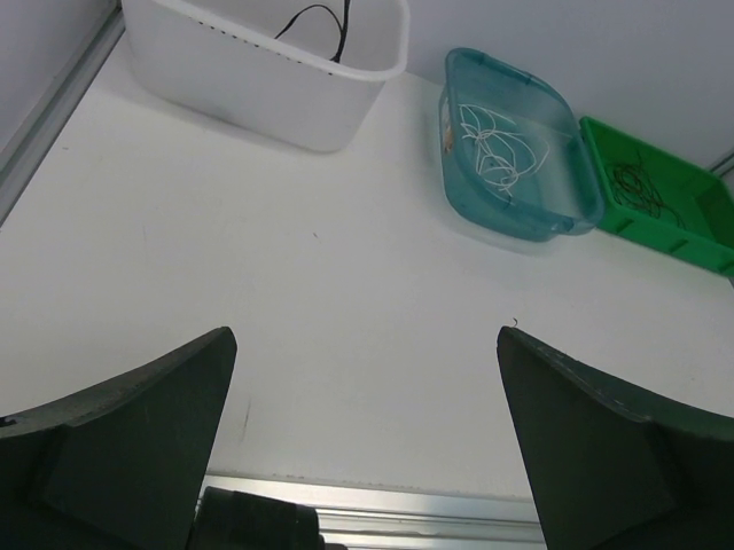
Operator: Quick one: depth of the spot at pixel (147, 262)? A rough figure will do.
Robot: 45 cm
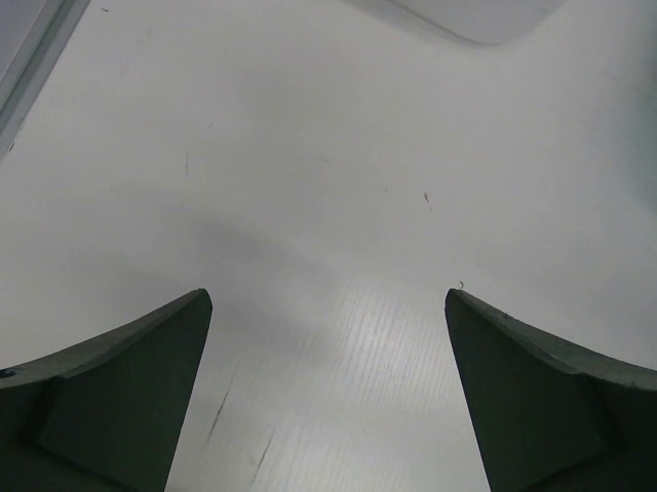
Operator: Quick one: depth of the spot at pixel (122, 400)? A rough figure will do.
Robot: 9 cm
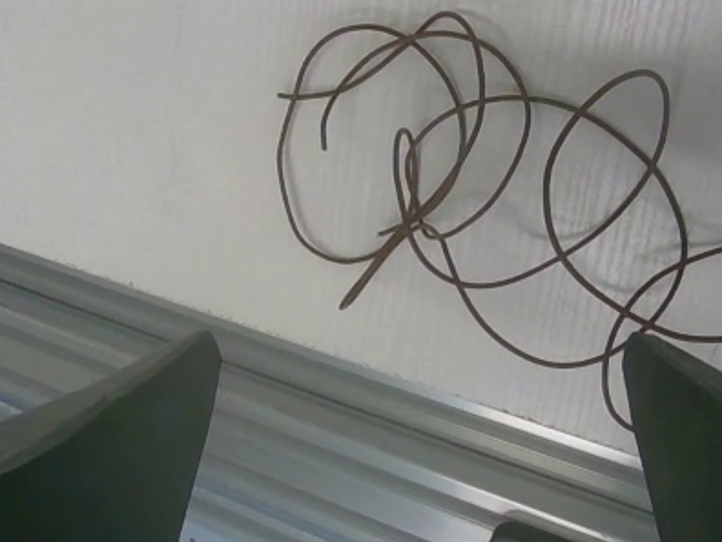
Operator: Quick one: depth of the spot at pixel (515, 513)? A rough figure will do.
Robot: 30 cm
